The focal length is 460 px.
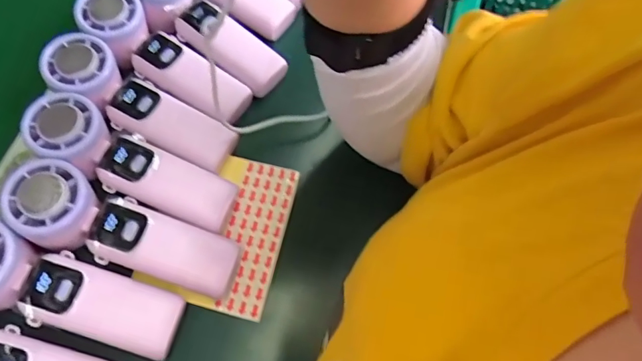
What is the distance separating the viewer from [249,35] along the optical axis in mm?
402

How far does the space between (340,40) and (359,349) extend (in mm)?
156

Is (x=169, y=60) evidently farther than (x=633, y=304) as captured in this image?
Yes

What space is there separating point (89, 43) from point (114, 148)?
0.09 m

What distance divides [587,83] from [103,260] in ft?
1.00

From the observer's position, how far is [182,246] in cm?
32.4

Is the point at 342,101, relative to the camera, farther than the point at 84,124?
No

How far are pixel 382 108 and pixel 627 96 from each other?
0.382 ft

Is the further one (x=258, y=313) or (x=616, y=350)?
(x=258, y=313)

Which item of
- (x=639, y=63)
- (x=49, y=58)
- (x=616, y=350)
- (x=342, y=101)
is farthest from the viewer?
(x=49, y=58)

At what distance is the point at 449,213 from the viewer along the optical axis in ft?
0.80

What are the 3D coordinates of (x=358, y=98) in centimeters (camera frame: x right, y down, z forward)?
(2.1, -4.8, 26.5)

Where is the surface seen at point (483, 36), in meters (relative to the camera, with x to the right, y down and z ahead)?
(0.097, -0.087, 0.284)

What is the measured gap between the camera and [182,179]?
347 mm

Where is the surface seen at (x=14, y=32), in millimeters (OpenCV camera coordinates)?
(-466, -225, 644)

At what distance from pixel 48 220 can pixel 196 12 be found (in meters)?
0.22

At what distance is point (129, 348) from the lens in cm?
29.9

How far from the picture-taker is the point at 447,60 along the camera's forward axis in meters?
0.29

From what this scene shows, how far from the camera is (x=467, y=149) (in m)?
0.26

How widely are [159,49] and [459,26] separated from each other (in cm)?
24.1

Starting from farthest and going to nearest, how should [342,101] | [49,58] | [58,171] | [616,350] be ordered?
1. [49,58]
2. [58,171]
3. [342,101]
4. [616,350]

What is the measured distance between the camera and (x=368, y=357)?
0.24 metres

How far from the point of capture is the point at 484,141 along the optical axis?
0.823ft
